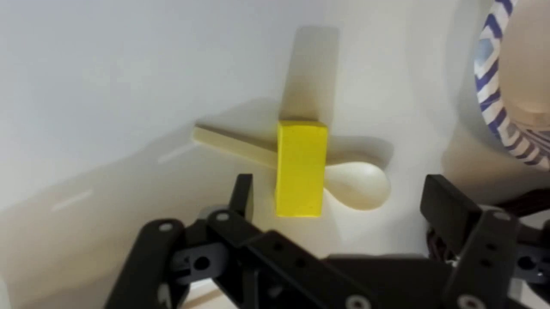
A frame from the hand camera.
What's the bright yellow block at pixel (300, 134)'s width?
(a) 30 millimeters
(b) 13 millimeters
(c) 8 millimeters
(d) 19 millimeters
a
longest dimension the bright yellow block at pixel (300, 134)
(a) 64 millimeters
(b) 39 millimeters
a
